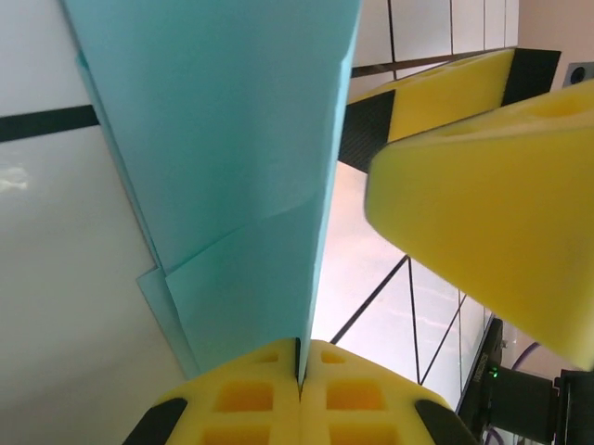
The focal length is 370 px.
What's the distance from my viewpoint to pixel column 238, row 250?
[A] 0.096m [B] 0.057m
[A]
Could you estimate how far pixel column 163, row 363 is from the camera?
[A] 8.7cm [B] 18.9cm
[A]
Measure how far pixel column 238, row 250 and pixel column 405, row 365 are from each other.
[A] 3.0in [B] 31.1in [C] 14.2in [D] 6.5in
[D]
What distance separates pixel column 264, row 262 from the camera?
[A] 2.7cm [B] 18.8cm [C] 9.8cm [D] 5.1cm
[C]
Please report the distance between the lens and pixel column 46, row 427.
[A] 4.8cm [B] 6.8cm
[B]
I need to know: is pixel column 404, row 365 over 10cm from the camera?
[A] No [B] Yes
[B]
